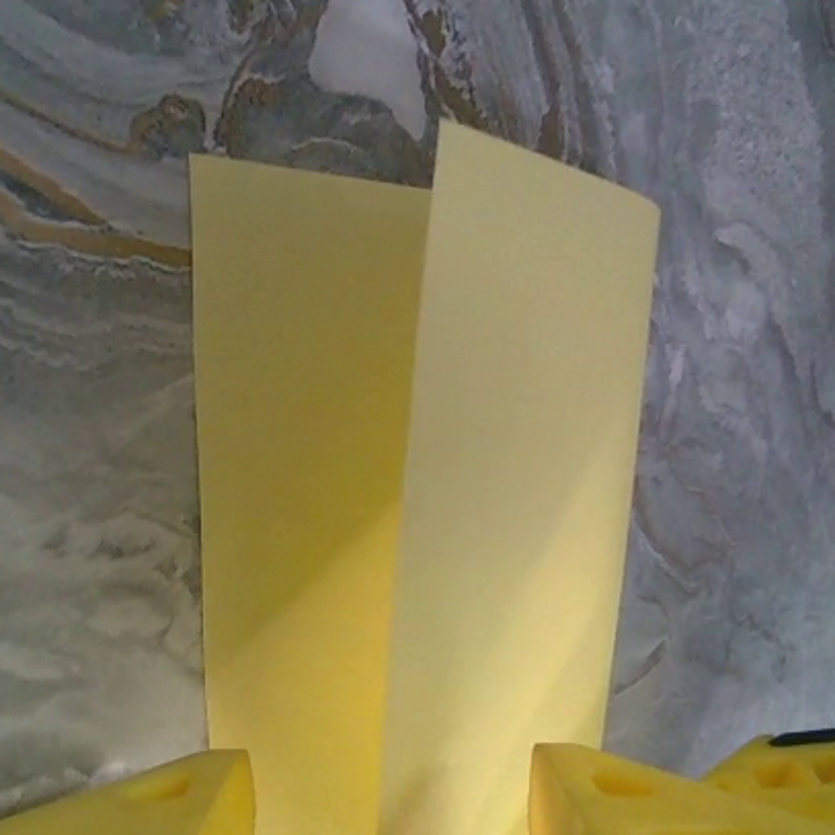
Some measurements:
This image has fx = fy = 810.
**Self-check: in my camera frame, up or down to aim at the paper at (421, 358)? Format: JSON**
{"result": "up"}

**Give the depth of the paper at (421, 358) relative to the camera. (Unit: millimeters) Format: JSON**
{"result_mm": 93}

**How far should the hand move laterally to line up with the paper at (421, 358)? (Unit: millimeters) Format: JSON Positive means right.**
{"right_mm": 4}

